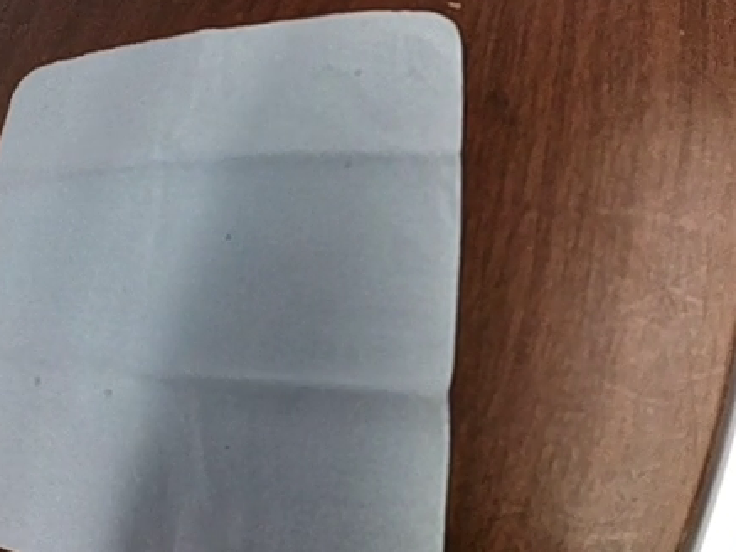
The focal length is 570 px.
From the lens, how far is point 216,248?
0.12m

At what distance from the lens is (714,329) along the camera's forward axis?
9.3 cm

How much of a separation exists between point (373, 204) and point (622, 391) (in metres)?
0.06

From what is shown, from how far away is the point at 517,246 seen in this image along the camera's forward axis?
4.14 inches

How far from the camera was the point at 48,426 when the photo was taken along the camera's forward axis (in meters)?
0.12

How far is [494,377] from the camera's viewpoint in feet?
0.33

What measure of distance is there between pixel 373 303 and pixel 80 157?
0.294 ft

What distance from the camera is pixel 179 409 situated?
11.2 centimetres

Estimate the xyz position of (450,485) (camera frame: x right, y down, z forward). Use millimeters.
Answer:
(15, 38, 97)

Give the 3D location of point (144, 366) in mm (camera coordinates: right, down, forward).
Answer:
(-49, 19, 116)

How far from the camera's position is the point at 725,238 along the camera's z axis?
0.317 feet

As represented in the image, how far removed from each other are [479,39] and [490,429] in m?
0.08

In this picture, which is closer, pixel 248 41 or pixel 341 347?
pixel 341 347

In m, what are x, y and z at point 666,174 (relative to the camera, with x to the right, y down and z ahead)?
(0.060, -0.021, 0.102)

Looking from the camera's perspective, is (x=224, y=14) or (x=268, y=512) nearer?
(x=268, y=512)

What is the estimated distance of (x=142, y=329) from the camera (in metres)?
0.12

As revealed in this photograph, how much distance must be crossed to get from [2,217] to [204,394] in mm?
85

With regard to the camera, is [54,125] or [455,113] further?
[54,125]

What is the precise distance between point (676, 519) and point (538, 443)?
1.21 inches

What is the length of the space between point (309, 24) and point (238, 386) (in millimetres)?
86

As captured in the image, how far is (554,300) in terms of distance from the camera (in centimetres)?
10.1
